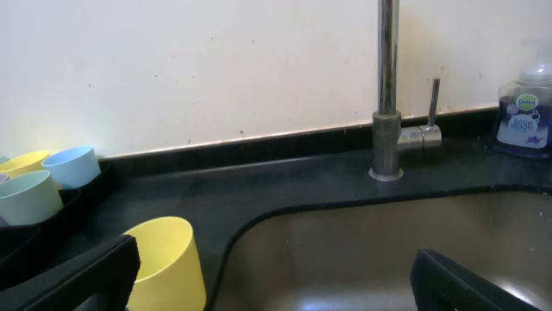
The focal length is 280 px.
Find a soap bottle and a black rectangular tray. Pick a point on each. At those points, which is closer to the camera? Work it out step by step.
Soap bottle: at (522, 137), depth ~ 39.1 cm
Black rectangular tray: at (31, 241), depth ~ 34.2 cm
Compare the depths: 34.2 < 39.1
Answer: black rectangular tray
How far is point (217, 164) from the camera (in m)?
0.511
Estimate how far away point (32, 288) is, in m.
0.062
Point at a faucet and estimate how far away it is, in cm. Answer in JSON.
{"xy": [395, 139], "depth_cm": 37.2}
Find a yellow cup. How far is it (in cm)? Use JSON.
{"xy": [169, 286], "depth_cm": 21.9}
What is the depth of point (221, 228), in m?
0.365
